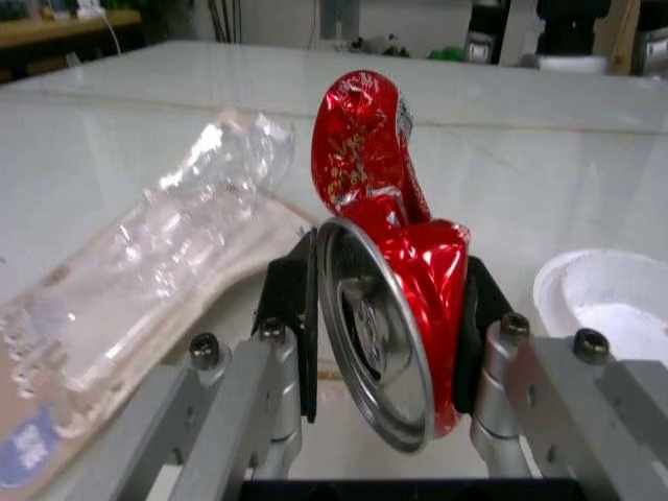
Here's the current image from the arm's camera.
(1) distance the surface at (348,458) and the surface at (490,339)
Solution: 2.6 inches
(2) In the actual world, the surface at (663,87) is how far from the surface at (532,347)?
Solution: 23.0 inches
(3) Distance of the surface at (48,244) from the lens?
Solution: 8.7 inches
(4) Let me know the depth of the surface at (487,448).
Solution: 3.7 inches
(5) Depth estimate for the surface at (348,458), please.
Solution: 5.0 inches
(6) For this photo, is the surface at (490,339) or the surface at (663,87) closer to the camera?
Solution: the surface at (490,339)
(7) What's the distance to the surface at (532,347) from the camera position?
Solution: 3.0 inches
